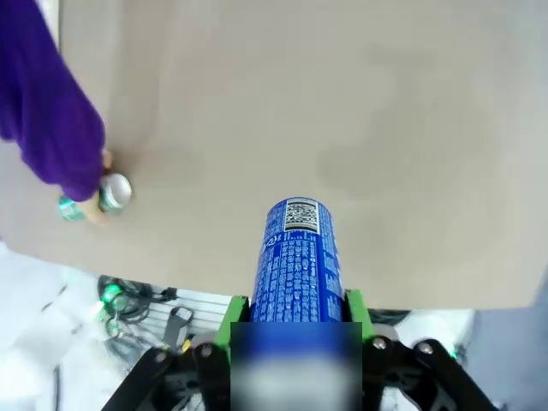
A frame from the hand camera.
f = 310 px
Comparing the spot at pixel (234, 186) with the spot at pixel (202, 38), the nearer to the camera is the spot at pixel (202, 38).
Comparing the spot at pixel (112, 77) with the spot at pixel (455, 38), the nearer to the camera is the spot at pixel (455, 38).
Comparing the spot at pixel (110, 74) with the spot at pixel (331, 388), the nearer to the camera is the spot at pixel (331, 388).
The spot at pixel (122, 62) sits 34 centimeters from the camera.
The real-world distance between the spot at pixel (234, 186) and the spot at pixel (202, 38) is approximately 19 centimeters.
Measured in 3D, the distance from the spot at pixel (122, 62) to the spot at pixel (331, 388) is 42 centimeters.
